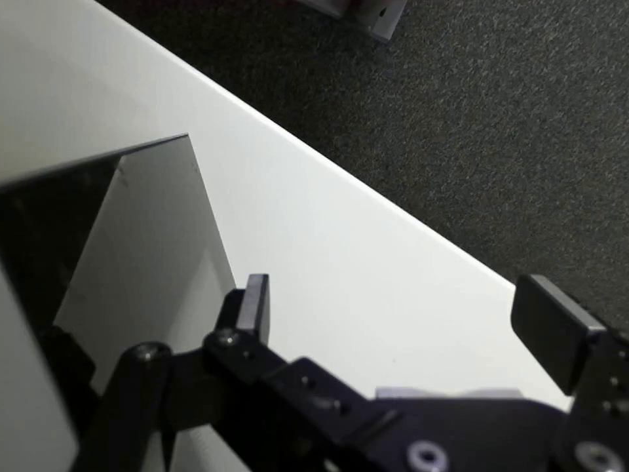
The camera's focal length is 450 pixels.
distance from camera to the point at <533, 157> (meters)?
1.316m
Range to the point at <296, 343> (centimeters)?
37.1cm
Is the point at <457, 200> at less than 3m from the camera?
Yes
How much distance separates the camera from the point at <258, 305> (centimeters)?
13.4cm
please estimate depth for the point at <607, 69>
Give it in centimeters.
127.1cm
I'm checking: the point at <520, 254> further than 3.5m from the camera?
No
